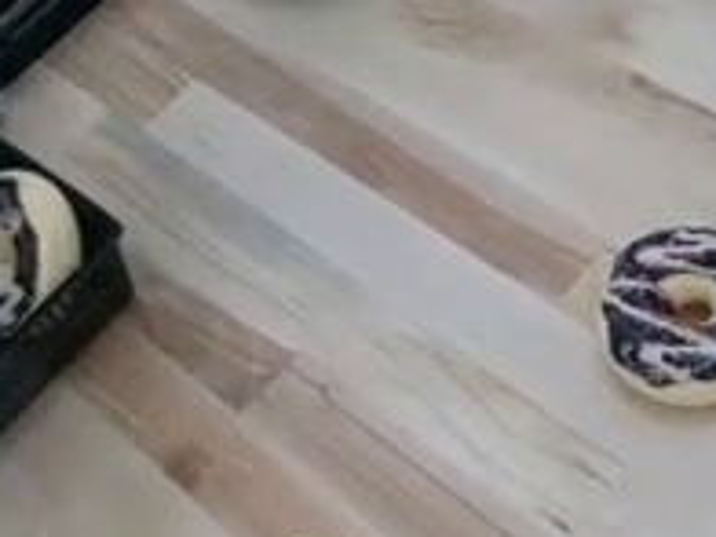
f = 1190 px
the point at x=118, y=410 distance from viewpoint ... 59.0 cm.
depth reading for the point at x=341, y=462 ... 53.6 cm.
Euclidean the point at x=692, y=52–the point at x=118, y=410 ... 34.1 cm.
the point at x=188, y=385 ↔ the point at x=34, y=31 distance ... 28.5 cm.
